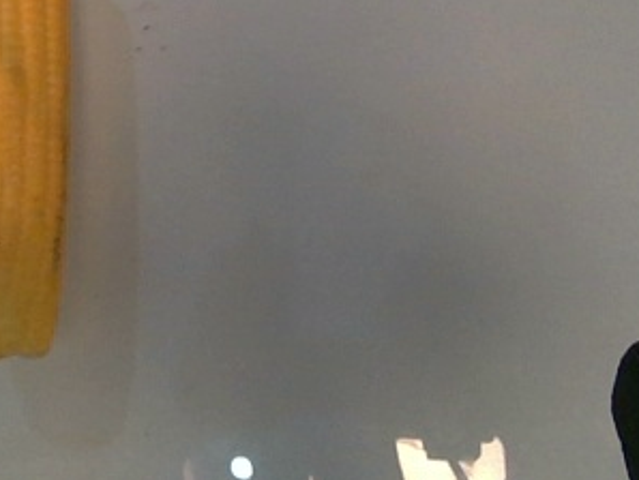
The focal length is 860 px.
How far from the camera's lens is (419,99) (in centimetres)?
30.8

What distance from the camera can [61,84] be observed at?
27.6cm

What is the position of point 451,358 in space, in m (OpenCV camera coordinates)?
(0.043, 0.039, 0.299)

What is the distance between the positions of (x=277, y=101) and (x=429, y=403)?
11.6cm

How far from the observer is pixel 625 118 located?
309 mm

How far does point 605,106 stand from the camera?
309 mm

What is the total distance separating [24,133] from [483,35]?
16.4cm

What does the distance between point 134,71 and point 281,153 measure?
6.2 centimetres

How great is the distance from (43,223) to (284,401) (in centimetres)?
10.1

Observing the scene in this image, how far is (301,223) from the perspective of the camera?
0.302 metres

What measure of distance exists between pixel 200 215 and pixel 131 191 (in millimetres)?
26

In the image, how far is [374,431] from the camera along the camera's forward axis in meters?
0.296

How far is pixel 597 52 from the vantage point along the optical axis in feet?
1.022

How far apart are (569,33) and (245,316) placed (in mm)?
151

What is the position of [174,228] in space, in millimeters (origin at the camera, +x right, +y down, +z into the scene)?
(-51, -4, 300)

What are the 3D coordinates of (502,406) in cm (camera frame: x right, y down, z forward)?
(5.9, 5.4, 29.7)

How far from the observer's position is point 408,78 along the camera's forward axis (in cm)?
30.9

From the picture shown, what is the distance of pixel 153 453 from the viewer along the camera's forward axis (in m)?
0.293
